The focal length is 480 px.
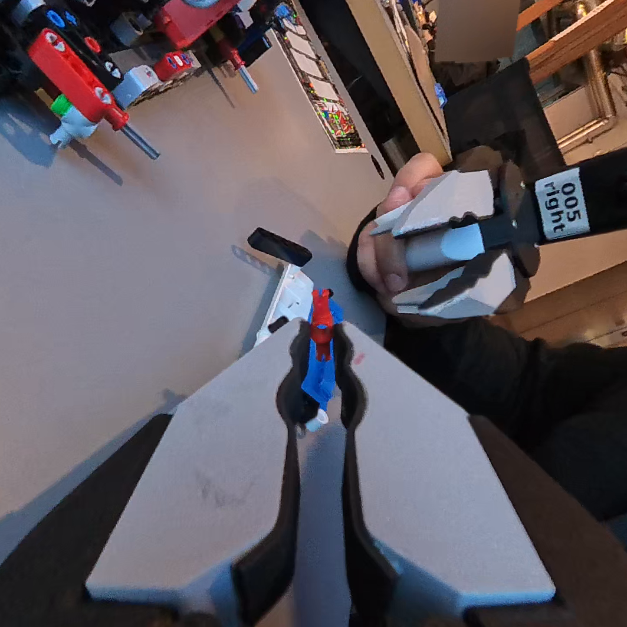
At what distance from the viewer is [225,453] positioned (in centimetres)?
8.4

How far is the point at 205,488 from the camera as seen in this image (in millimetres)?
77

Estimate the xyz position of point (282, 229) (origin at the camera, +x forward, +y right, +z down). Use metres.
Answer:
(0.295, -0.018, -0.048)

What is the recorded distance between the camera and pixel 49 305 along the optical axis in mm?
135

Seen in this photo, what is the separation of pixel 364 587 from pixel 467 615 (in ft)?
0.060

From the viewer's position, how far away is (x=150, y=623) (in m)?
0.056

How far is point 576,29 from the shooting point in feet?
11.099

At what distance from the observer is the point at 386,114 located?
73.4 centimetres

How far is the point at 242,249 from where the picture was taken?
24.2 cm

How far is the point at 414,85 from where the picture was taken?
0.680 metres

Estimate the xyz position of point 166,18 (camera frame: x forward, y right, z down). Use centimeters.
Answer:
(21.6, -6.0, -12.0)

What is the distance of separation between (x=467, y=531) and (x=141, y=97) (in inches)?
8.00

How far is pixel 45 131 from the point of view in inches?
6.50

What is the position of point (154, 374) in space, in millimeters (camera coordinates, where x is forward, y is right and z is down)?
(155, -51, 21)
